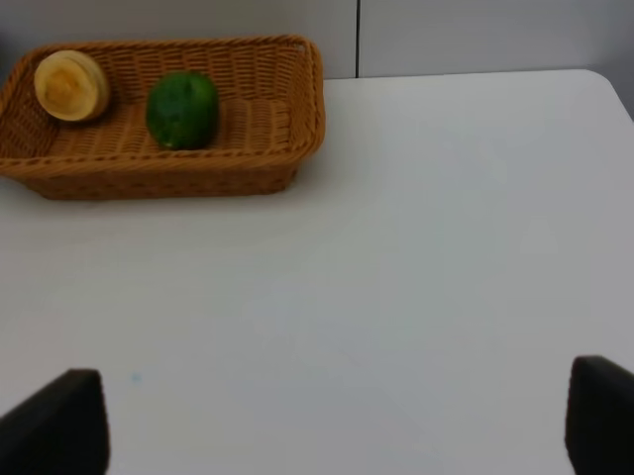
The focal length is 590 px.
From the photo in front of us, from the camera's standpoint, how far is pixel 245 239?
0.512 m

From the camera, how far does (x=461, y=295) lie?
46.4 cm

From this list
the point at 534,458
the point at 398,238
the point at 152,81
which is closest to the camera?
the point at 534,458

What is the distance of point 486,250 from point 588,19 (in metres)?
0.318

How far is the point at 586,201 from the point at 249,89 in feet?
1.161

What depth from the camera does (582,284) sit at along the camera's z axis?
468 millimetres

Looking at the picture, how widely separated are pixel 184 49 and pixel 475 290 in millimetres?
378

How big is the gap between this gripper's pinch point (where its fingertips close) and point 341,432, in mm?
286

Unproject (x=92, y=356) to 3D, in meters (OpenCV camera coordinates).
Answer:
(-0.161, 0.083, 0.435)

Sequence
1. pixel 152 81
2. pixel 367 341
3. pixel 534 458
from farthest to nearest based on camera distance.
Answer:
1. pixel 152 81
2. pixel 367 341
3. pixel 534 458

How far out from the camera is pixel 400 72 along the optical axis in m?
0.680

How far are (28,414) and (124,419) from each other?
1.072 feet

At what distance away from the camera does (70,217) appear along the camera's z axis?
21.13 inches

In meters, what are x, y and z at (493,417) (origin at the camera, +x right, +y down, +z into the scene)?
(0.117, 0.115, 0.394)

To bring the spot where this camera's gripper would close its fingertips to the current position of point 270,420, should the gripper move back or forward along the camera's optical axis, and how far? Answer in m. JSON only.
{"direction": "forward", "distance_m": 0.278}

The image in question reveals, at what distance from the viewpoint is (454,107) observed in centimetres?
63.8

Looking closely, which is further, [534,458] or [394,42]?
[394,42]

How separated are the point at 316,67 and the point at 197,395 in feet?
1.091

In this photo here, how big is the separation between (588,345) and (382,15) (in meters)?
0.391

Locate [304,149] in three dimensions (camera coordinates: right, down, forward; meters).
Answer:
(-0.009, -0.076, 0.492)

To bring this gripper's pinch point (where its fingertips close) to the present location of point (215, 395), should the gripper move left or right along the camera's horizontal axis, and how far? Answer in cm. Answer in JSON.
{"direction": "left", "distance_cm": 7.3}

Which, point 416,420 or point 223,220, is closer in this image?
point 416,420

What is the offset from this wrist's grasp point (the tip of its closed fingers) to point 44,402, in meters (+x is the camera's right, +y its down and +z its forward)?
(-0.050, -0.004, -0.019)

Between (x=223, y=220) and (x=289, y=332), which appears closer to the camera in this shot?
(x=289, y=332)

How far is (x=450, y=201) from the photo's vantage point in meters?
0.538

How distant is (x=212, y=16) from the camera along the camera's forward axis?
2.059 feet

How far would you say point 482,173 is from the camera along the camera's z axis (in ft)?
1.848
